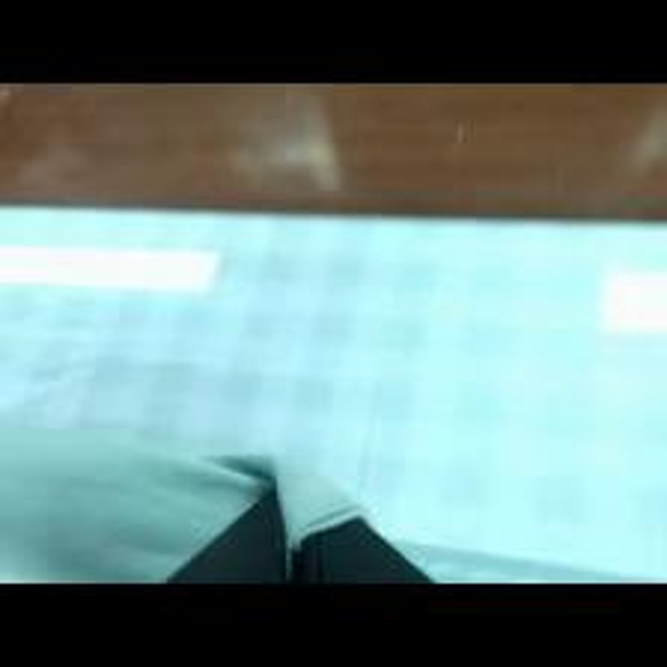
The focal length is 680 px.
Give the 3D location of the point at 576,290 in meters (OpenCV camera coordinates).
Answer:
(0.276, -0.077, 0.658)

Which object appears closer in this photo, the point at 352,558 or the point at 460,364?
the point at 352,558

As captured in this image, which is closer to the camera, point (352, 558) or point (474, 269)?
point (352, 558)

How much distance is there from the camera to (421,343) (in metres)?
0.667

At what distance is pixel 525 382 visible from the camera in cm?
62.5

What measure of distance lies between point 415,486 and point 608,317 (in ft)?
0.805

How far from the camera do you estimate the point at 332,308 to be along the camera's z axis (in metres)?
0.710

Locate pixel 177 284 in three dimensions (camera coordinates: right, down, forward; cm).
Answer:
(-12.7, -9.7, 76.9)

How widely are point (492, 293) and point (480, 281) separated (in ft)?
0.060

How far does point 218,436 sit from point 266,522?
50.5 centimetres

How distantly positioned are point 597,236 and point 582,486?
26.4 cm

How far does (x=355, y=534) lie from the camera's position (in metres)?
0.157

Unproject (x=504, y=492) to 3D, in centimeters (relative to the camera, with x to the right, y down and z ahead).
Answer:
(18.2, 10.4, 57.8)

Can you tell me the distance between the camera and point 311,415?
65.7 centimetres

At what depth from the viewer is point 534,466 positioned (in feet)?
1.923

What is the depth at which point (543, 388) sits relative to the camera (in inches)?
24.37

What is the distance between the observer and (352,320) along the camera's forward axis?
0.698 metres

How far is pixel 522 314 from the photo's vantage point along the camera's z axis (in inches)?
25.93

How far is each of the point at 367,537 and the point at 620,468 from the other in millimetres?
491

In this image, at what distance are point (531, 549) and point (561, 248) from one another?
0.308 meters
